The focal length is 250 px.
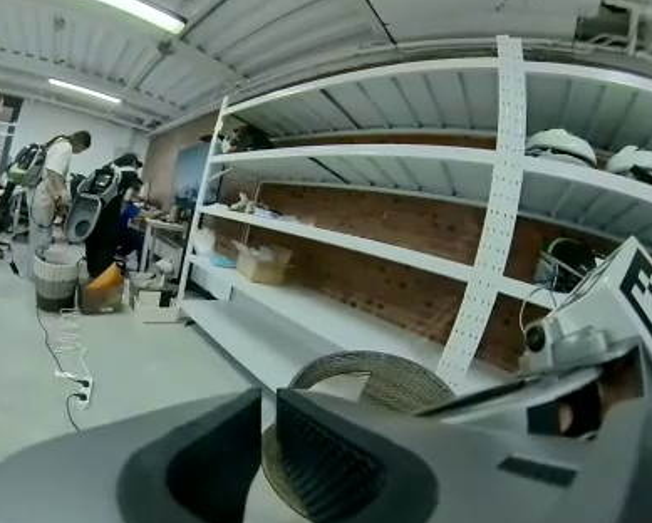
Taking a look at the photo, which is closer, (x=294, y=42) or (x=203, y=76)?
(x=294, y=42)

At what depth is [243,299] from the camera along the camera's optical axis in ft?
7.763

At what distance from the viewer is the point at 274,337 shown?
1869mm

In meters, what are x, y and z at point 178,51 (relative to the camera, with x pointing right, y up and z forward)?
(-1.494, 2.412, 2.025)

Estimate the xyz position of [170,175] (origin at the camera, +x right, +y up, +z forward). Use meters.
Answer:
(-2.710, 1.598, 3.807)

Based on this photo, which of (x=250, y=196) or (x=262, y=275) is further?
(x=250, y=196)

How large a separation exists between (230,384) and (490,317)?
1565 millimetres

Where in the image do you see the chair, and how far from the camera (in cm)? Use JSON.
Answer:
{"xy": [372, 372], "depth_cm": 87.2}

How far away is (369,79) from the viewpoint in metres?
1.153

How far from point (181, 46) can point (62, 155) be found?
1.801m

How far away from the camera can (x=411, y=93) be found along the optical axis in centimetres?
122.8

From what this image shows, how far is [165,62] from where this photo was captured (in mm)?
2445

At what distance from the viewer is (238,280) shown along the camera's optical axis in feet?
5.062

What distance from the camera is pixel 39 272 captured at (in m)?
1.052

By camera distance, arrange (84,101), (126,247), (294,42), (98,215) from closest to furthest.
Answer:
1. (98,215)
2. (294,42)
3. (126,247)
4. (84,101)

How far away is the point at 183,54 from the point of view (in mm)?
2089

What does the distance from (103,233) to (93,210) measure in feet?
0.788

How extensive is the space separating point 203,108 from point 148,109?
186.9 centimetres
